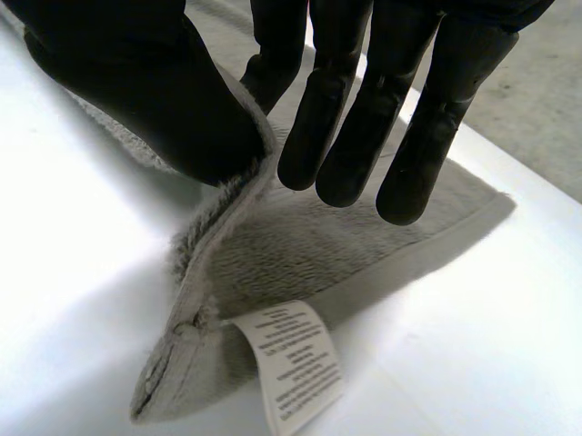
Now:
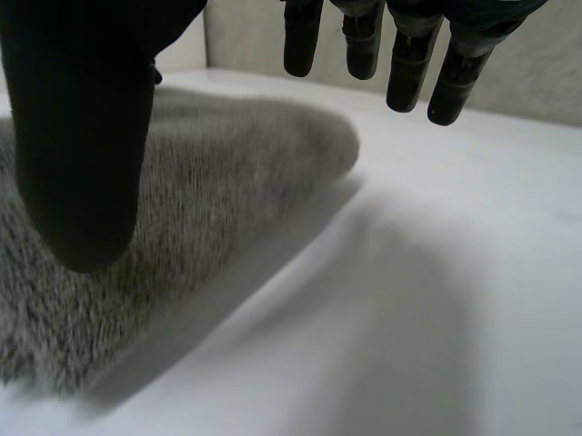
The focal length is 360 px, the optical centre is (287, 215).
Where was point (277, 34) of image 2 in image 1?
out of view
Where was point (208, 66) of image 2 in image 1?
out of view
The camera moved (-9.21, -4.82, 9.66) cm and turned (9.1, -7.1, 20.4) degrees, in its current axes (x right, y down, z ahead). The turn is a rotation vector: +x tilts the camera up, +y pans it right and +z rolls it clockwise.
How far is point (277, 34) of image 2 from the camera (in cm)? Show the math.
Same point in image 1: out of view, so can't triangulate
Depth ≈ 74.0 cm
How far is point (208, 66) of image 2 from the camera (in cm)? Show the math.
Same point in image 1: out of view, so can't triangulate
Depth ≈ 88.5 cm
